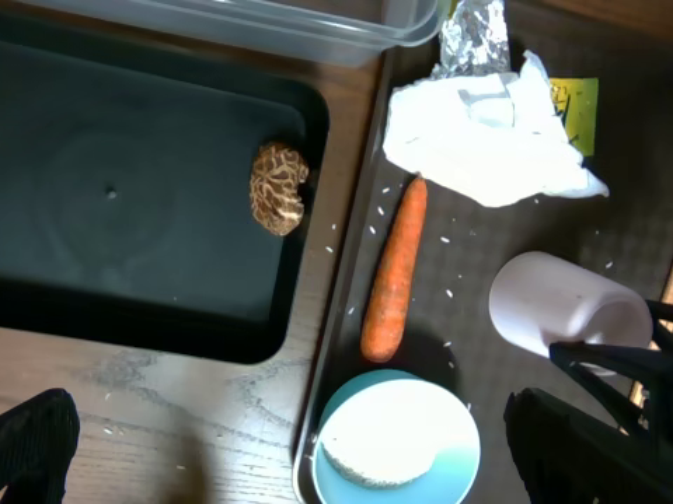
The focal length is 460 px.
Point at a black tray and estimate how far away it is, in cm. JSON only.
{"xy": [56, 140], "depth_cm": 30.5}
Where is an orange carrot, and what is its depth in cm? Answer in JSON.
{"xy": [390, 298], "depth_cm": 31.9}
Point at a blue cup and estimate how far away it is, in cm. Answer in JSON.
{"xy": [442, 485], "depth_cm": 33.8}
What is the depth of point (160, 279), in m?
0.326
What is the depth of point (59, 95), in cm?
30.1
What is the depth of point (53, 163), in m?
0.307
